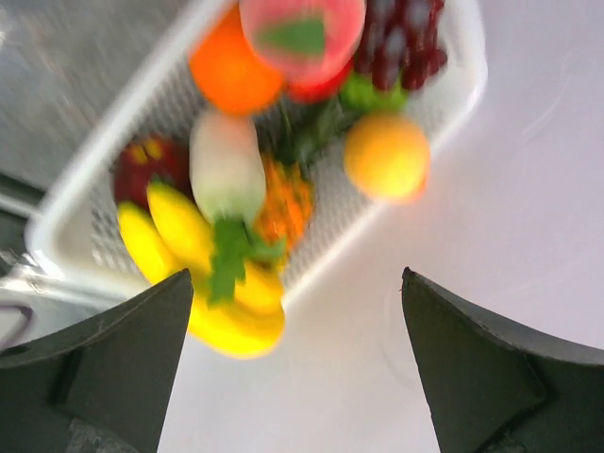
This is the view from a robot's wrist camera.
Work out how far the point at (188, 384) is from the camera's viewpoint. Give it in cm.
Approx. 45.0cm
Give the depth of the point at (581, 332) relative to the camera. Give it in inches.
Approx. 10.6in
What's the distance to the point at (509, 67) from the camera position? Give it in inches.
Approx. 14.5in
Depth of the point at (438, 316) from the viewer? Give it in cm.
Approx. 10.9cm
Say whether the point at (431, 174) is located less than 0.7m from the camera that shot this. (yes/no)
Yes
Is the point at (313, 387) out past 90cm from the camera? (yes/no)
No
